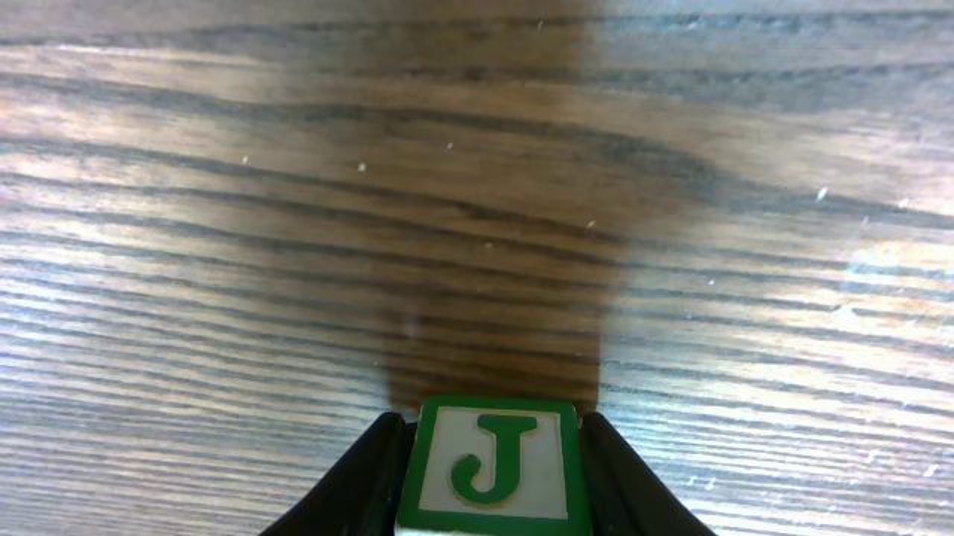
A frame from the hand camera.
The image puts the green-edged cube at a depth of 0.08 m.
